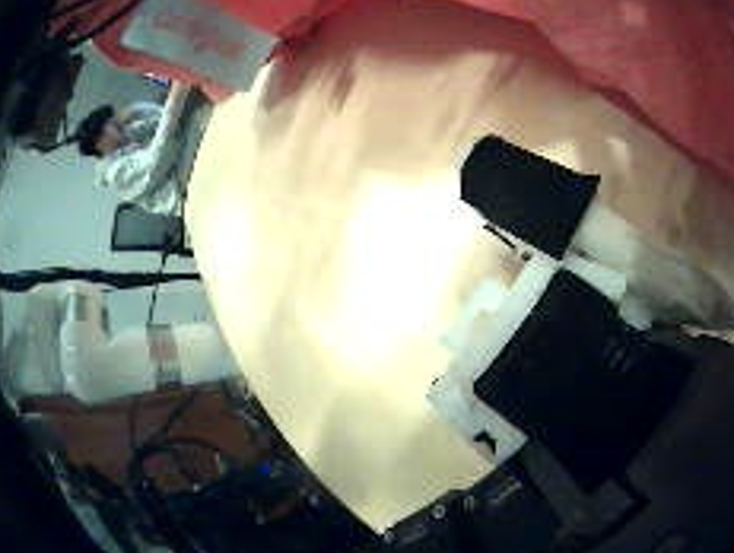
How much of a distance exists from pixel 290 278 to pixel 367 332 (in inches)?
3.81

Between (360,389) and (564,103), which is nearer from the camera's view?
(564,103)

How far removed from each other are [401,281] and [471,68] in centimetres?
14.9

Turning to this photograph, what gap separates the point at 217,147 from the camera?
1.316ft

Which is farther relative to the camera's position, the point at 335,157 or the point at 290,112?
the point at 290,112

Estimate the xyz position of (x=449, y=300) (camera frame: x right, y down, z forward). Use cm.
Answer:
(4.6, 1.4, 13.0)

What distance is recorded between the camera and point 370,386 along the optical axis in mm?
170

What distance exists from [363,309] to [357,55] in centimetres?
23.1

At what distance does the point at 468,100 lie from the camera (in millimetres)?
112

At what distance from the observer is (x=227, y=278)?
0.330 meters

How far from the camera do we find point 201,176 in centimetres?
46.3

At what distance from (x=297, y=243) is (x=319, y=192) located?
1.99 inches

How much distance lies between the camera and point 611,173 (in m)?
0.069

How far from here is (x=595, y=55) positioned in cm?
5.7

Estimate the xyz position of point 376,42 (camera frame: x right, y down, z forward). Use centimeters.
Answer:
(-0.2, -21.0, 15.6)

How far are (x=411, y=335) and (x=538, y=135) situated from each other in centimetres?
13.8

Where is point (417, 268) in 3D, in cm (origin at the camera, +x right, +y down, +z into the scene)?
(3.0, -0.4, 14.2)

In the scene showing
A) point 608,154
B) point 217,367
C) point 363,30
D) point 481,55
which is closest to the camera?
point 608,154

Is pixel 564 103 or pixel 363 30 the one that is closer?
pixel 564 103

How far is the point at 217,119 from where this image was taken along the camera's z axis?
44.2cm

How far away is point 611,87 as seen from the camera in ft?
0.188

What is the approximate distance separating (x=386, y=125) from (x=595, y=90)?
0.140 meters

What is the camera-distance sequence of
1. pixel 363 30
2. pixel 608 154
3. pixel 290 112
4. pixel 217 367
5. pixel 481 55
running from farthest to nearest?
pixel 217 367 > pixel 290 112 > pixel 363 30 > pixel 481 55 > pixel 608 154
